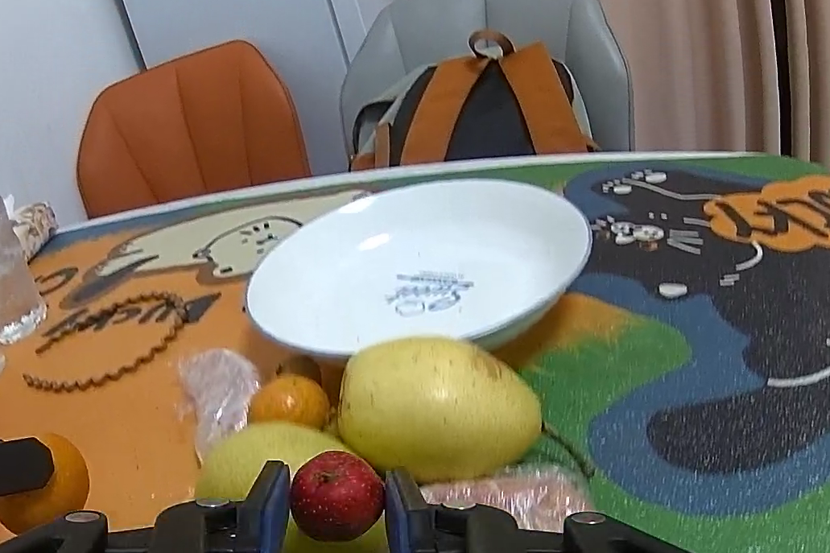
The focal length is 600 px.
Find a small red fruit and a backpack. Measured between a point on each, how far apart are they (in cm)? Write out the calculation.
Small red fruit: at (339, 497), depth ~ 12.7 cm
Backpack: at (509, 101), depth ~ 75.3 cm
Gap in the image plane ~ 41.7 cm
Depth gap = 75.3 - 12.7 = 62.6 cm
Distance = sqrt(gap in the image plane**2 + depth gap**2) = sqrt(41.7**2 + 62.6**2) = 75.2 cm
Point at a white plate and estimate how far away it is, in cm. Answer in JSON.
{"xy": [473, 261], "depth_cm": 38.3}
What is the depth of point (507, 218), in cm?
38.4
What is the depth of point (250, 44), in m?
1.12
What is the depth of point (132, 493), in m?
0.29
